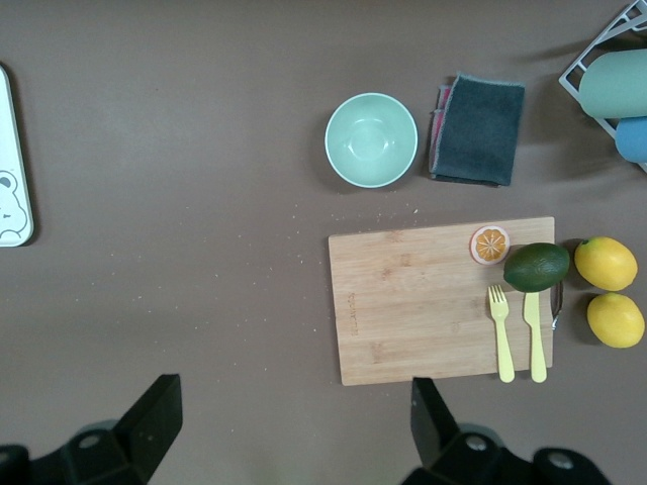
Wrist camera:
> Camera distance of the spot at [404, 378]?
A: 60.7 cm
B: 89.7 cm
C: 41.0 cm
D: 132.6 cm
A: 60.7 cm
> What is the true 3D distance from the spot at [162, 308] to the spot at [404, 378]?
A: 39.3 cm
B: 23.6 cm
A: 39.3 cm
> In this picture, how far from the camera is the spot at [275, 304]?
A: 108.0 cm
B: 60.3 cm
B: 60.3 cm
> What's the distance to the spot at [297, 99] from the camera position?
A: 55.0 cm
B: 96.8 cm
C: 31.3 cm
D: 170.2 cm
A: 55.0 cm
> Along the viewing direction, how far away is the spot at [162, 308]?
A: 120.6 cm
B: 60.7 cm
B: 60.7 cm
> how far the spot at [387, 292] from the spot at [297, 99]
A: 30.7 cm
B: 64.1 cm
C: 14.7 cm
A: 30.7 cm
